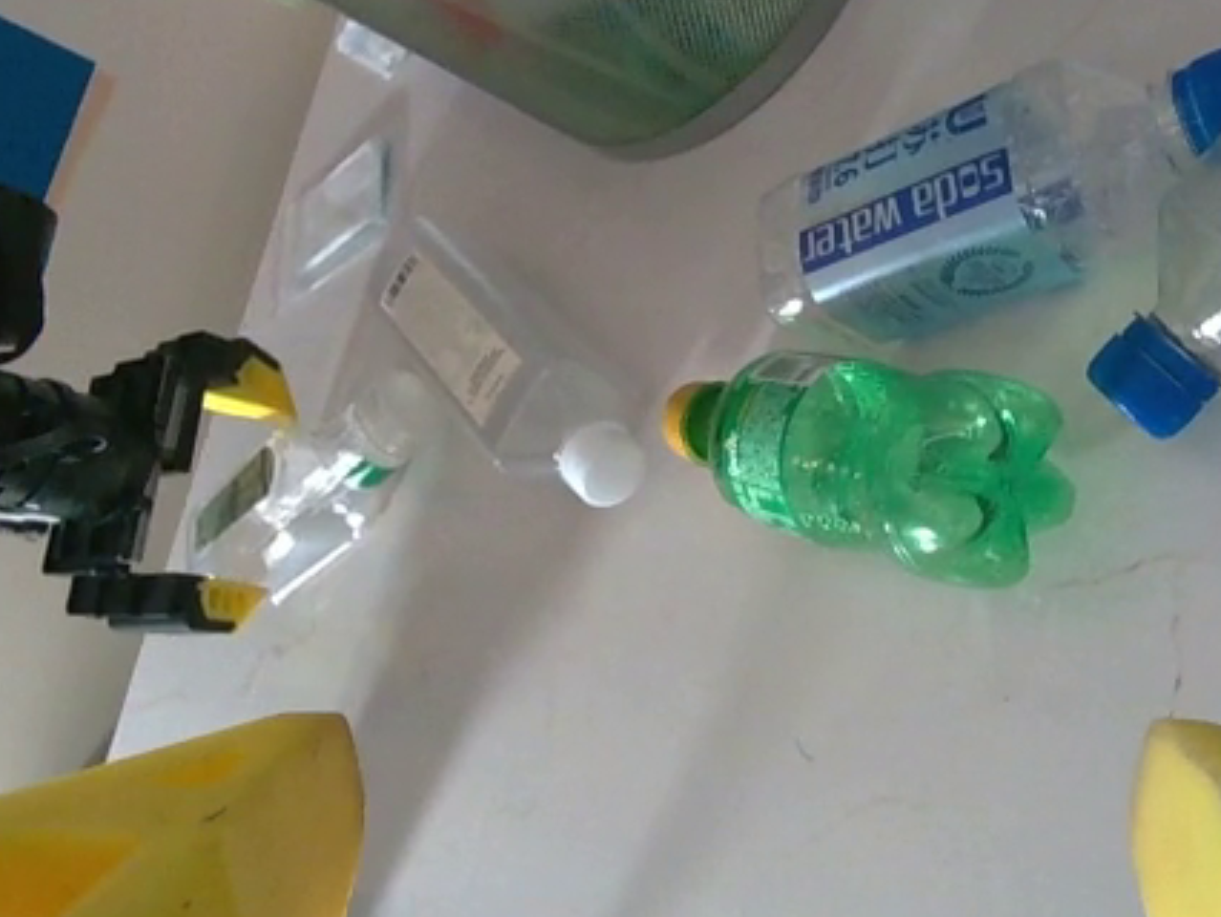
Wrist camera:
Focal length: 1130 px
Suppose the labelled bottle at pixel (x=975, y=210) slid a tiny bit right within the picture. Would its on-screen distance from the yellow cap at pixel (x=683, y=399) grow?
[A] no
[B] yes
[B]
If the picture were reflected across its vertical centre line, is the labelled bottle at pixel (x=975, y=210) then to the right or left of the yellow cap at pixel (x=683, y=399)?
[A] right
[B] left
[B]
Relative to the green bottle at pixel (x=841, y=454), is steering to the left a move away from or toward it?
[A] toward
[B] away from
[B]
